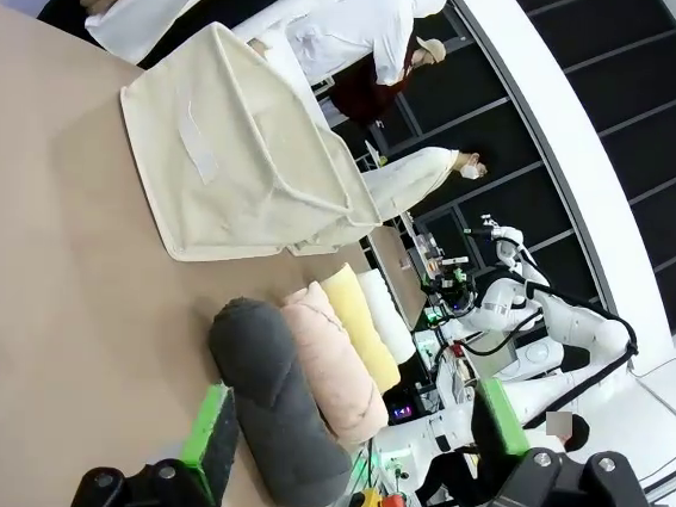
Query: Estimate the real-world distance between the dark grey towel @ (x=276, y=400) and the spot at pixel (x=545, y=87). Measure in m.
Result: 4.24 m
Query: Depth reading at the dark grey towel @ (x=276, y=400) in m?
Result: 0.36 m
Query: Checking: how far is the spot at pixel (x=105, y=453) from my camera right now in m?
Result: 0.23 m
Query: I'd like to know which is nearer the camera: the spot at pixel (x=76, y=50) or the spot at pixel (x=527, y=189).
Result: the spot at pixel (x=76, y=50)
Query: What is the depth value of the spot at pixel (x=615, y=264) in m?
Result: 3.69 m
